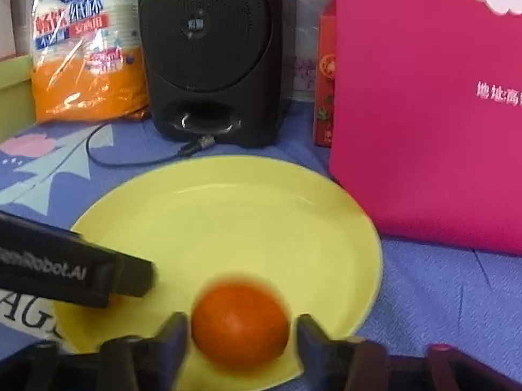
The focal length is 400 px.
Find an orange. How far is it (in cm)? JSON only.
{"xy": [240, 325], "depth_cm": 12.6}
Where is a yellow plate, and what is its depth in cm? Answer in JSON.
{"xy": [207, 218], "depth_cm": 26.6}
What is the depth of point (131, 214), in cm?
26.5
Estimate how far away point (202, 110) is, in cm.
34.5
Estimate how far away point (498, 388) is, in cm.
6.6
